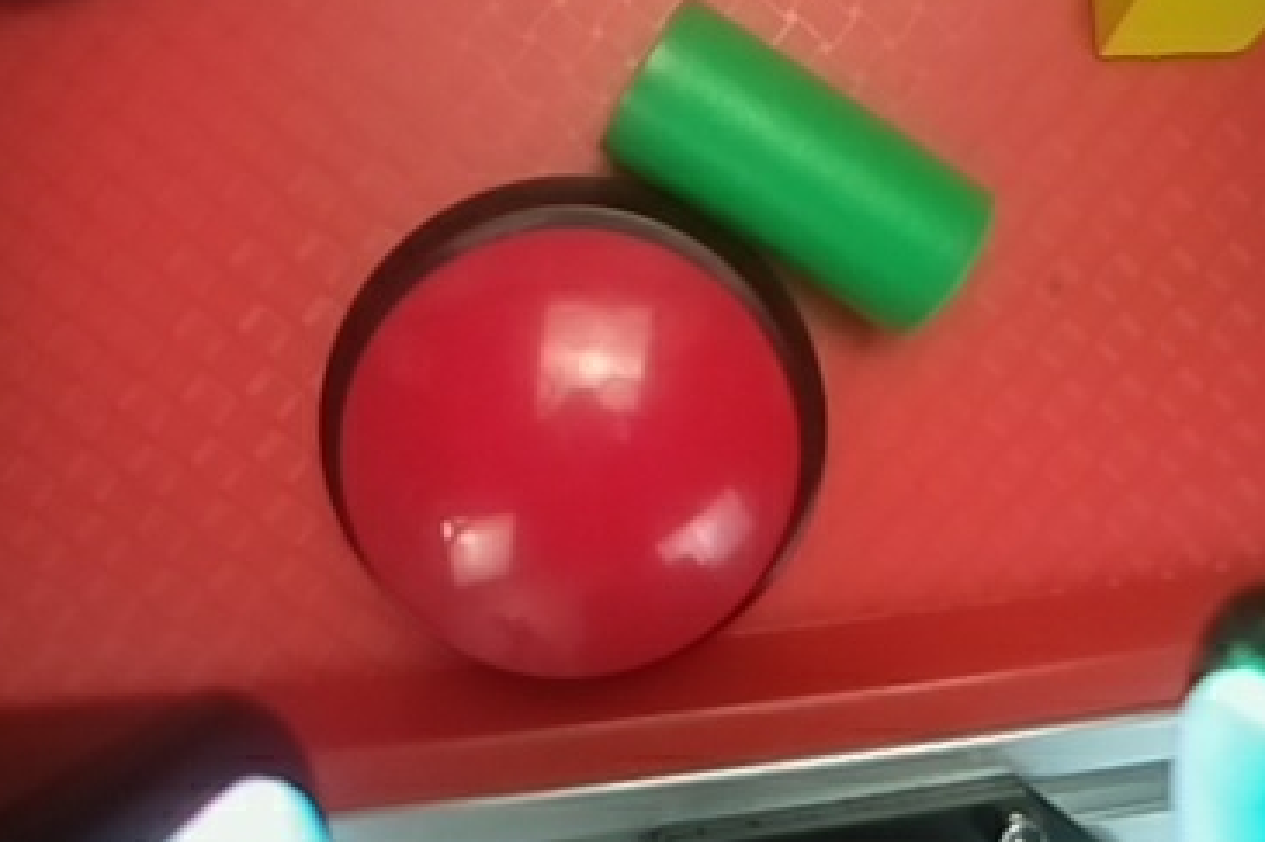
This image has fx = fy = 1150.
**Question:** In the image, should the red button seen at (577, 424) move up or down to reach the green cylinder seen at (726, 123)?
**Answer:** up

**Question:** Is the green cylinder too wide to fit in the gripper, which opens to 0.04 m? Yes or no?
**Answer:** No

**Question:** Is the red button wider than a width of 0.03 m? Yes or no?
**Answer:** Yes

